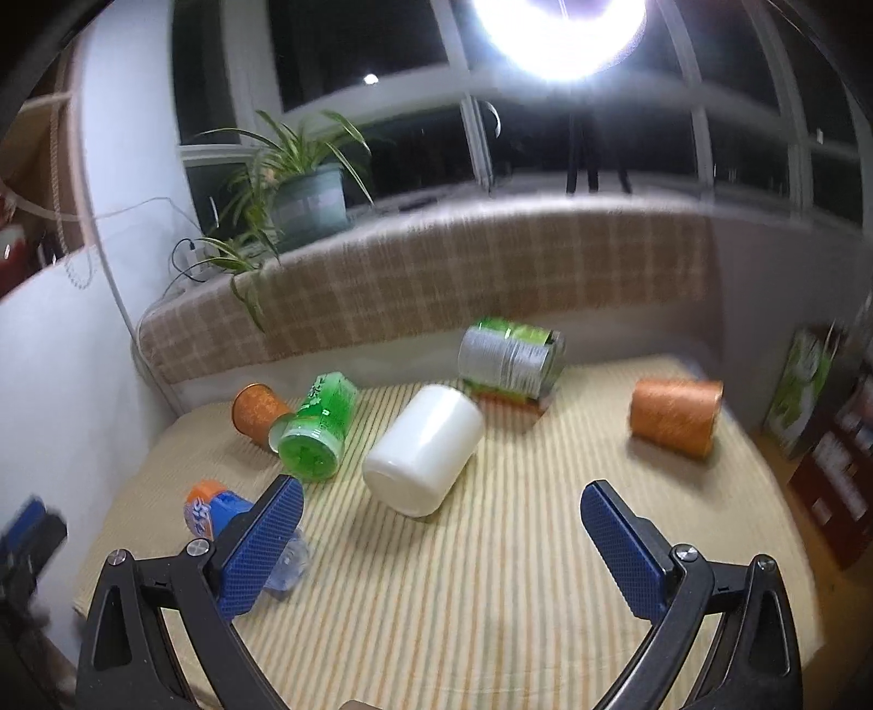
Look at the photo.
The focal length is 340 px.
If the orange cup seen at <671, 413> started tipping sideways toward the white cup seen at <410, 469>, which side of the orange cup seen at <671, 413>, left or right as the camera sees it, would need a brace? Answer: Left.
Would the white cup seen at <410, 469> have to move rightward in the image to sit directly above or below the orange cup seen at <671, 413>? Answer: Yes.
